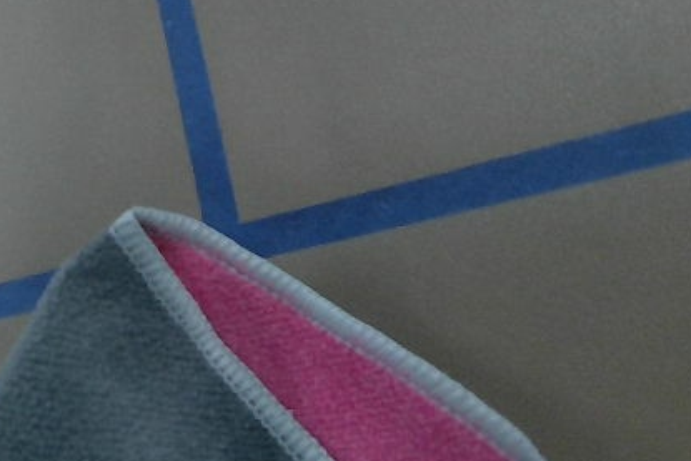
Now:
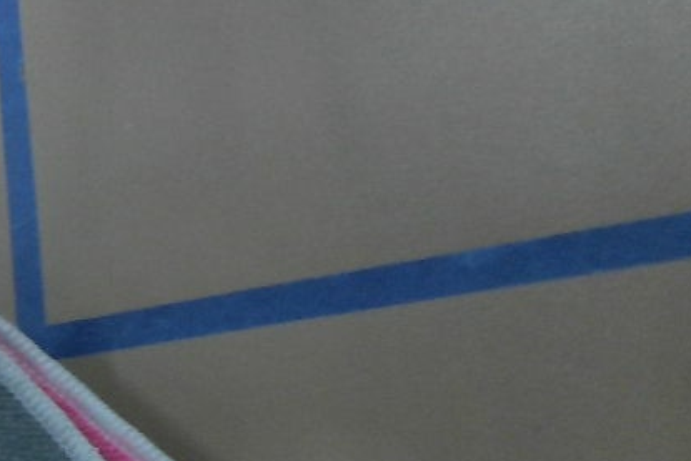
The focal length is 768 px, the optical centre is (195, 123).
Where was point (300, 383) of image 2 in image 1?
[568, 259]
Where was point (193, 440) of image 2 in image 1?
[438, 334]
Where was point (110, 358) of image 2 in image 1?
[327, 251]
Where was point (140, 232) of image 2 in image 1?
[345, 110]
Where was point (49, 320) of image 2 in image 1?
[243, 217]
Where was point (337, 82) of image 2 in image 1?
out of view
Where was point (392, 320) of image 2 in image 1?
[678, 177]
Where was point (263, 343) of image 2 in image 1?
[515, 219]
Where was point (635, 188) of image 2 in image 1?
out of view
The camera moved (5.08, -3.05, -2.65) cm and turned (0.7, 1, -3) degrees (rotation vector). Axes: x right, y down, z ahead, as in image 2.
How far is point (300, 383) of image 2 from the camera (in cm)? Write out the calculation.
Same point in image 1: (568, 259)
Lens distortion: small
With the camera's turn undone = (568, 259) rotated by (-0.7, -1, 3) degrees = (545, 286)
Shift in x = 545 − 300 = 245 px
Pixels from centre = 545 − 195 = 350 px
Depth = (focal length × move right − pixels from centre × move ahead) ÷ shift = (768 × 5.08 − 350 × (-2.65)) ÷ 245 = (3901.44 − (-927.5)) ÷ 245 = 4828.94 ÷ 245 = 19.7 cm
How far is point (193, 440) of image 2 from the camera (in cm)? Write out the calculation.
Same point in image 1: (438, 334)
Lens distortion: small
With the camera's turn undone = (438, 334) rotated by (-0.7, -1, 3) degrees = (413, 355)
Shift in x = 413 − 193 = 220 px
Pixels from centre = 413 − 195 = 218 px
Depth = (focal length × move right − pixels from centre × move ahead) ÷ shift = (768 × 5.08 − 218 × (-2.65)) ÷ 220 = (3901.44 − (-577.7)) ÷ 220 = 4479.14 ÷ 220 = 20.4 cm
